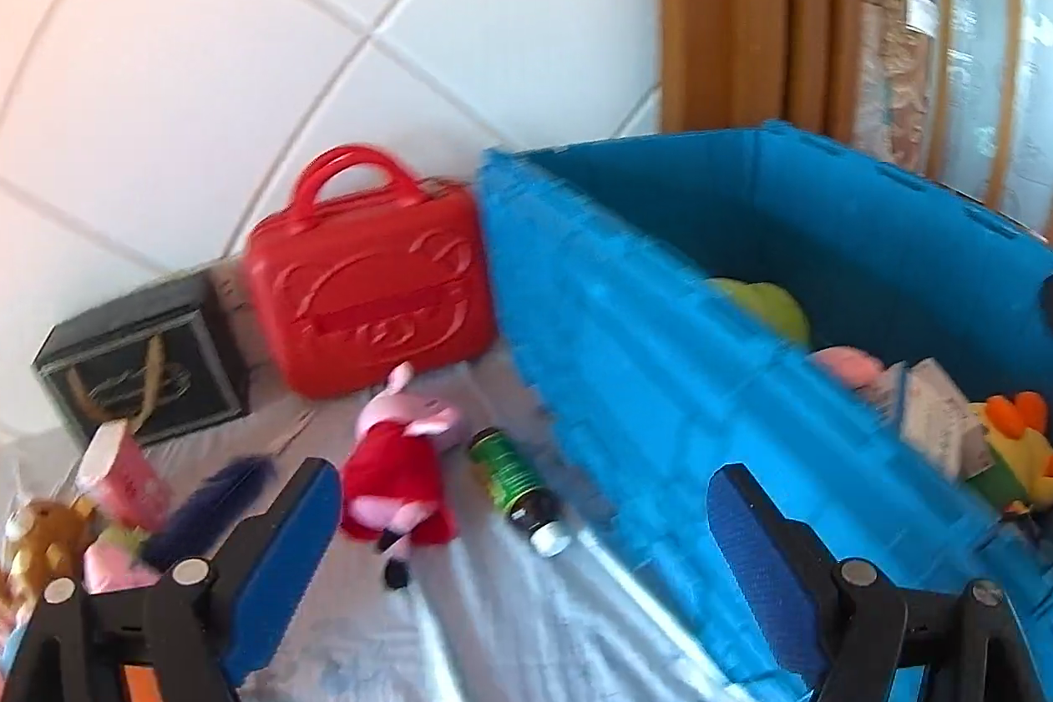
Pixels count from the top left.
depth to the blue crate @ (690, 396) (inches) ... 9
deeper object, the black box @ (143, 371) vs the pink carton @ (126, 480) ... black box
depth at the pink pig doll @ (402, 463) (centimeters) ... 44
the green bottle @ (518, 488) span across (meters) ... 0.05
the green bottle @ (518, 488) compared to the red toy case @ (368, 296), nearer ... green bottle
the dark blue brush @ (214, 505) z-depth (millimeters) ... 463
